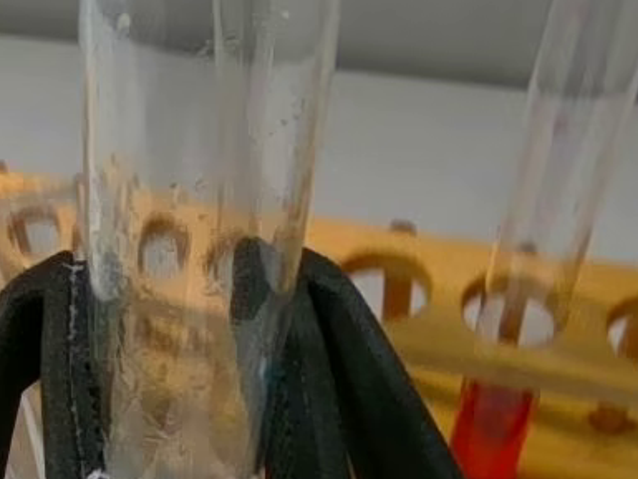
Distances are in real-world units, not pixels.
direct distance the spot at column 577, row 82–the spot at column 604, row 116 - 0.9 centimetres
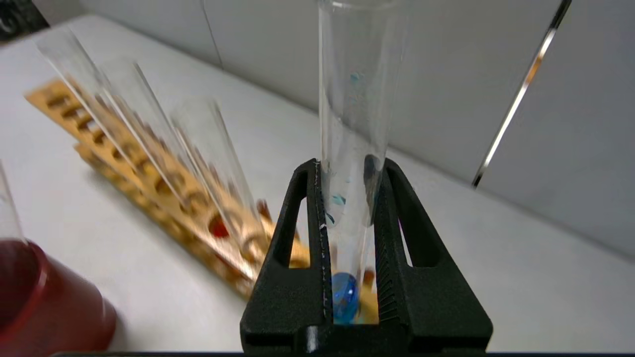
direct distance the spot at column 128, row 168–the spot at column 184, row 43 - 35.2 centimetres
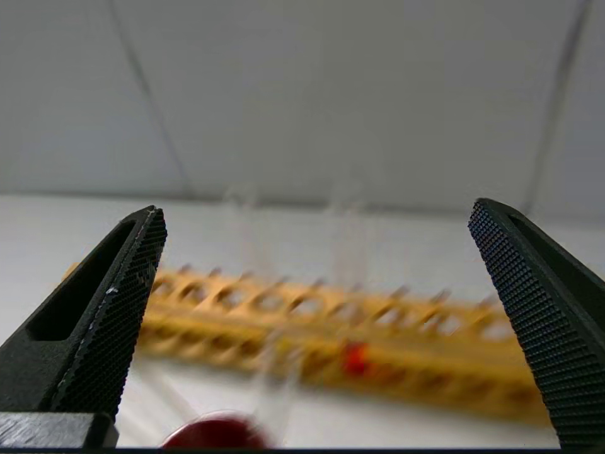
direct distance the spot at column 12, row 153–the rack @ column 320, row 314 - 53.9 centimetres
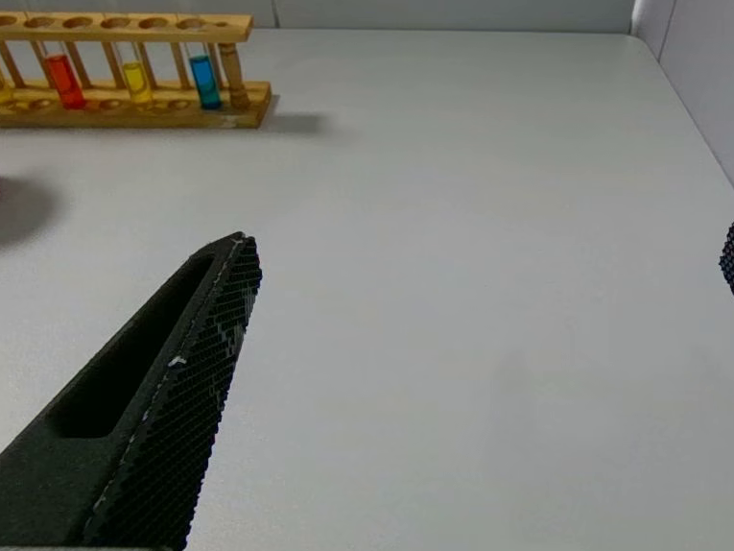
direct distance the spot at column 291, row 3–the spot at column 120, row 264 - 39.6 centimetres
